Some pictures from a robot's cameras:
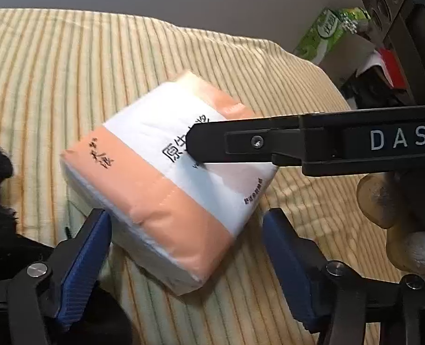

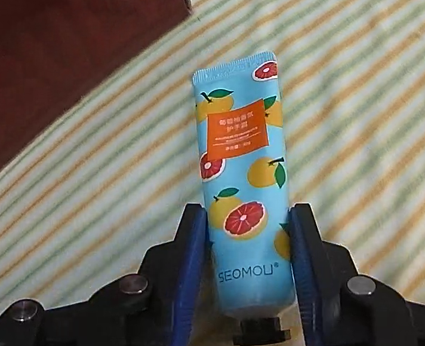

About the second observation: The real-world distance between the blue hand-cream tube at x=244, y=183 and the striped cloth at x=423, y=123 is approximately 73 mm.
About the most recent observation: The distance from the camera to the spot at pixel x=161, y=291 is 83 mm.
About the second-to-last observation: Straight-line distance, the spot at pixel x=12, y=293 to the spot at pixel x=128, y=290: 87 mm.
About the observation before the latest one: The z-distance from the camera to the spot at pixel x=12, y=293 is 60 mm.
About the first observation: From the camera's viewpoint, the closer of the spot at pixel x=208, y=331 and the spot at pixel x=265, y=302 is the spot at pixel x=208, y=331.
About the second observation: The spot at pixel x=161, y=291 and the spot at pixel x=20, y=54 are 101 mm apart.
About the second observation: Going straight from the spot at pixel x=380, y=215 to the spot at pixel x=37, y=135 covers 150 mm.
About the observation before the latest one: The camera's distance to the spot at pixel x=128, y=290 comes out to 140 mm.
